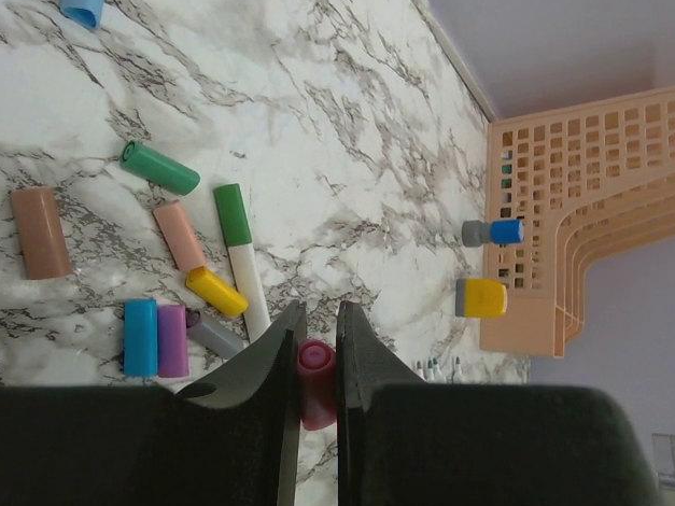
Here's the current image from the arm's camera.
Query: how much further back is the surface at 295,258 compared to the surface at 233,94
Answer in centimetres.
Result: I'd say 3.6 centimeters.
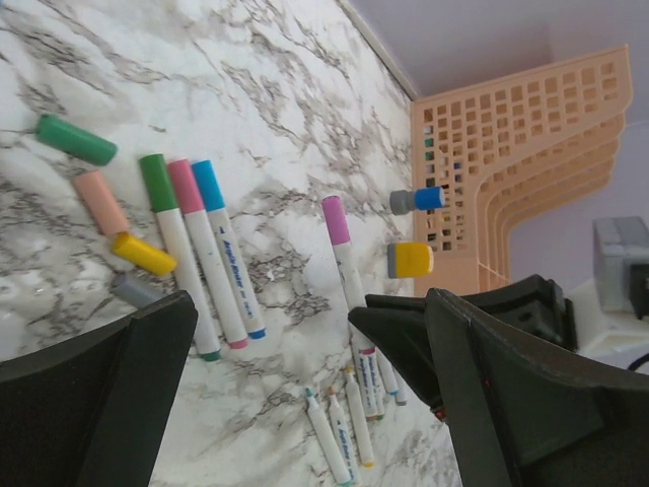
Query: how much further back is the surface at 426,171 compared to the surface at 127,207
Answer in centimetres.
Result: I'd say 38.6 centimeters.
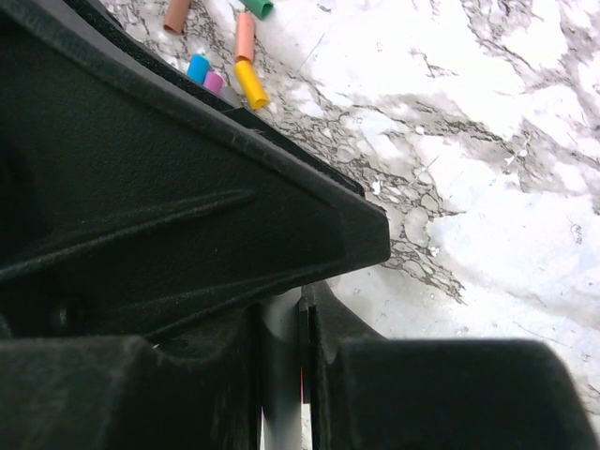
Query: how much further back is the surface at 242,76 compared to the surface at 224,140
Answer in centimetres.
Result: I'd say 17.3 centimeters.
